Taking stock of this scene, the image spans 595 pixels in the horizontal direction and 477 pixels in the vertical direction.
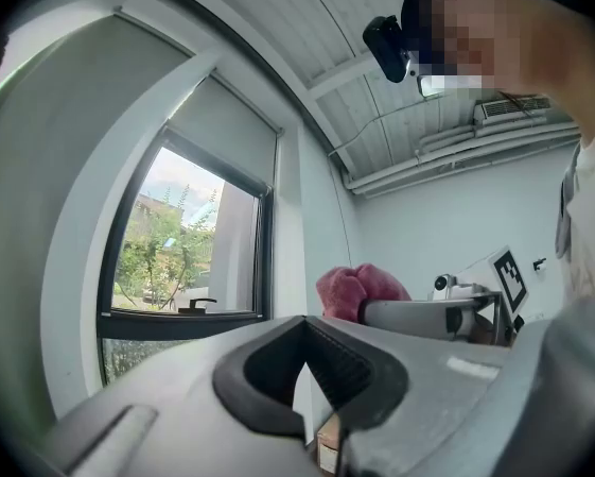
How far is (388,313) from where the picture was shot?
102mm

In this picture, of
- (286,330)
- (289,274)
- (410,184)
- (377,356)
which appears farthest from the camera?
(410,184)

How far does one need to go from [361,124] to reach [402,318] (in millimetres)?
2027

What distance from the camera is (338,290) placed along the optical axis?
12.0cm

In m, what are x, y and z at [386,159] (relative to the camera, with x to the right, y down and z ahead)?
(1.261, -1.114, 1.947)

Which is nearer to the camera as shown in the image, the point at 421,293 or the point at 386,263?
the point at 421,293

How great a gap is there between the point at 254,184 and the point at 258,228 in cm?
28.6

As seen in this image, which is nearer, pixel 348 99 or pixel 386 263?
pixel 348 99

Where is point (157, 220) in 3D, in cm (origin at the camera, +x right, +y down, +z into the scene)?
(-60.7, -7.5, 56.6)

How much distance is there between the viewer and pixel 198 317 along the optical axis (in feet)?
1.87

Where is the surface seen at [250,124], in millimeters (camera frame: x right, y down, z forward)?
(-351, -844, 1017)

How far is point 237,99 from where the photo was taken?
92.7 cm

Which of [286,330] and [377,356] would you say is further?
[286,330]

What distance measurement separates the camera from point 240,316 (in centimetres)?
71.7

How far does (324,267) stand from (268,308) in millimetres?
403

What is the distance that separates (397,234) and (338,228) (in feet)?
3.62

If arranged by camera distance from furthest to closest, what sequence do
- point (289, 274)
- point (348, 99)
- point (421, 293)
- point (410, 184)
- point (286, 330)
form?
point (410, 184), point (421, 293), point (348, 99), point (289, 274), point (286, 330)

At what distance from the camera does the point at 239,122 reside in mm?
923

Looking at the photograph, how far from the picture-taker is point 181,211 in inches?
26.20

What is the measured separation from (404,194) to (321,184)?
1.49 metres

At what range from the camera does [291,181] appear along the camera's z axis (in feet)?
3.33

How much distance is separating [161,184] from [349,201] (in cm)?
197.9

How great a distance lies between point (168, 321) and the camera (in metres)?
0.47
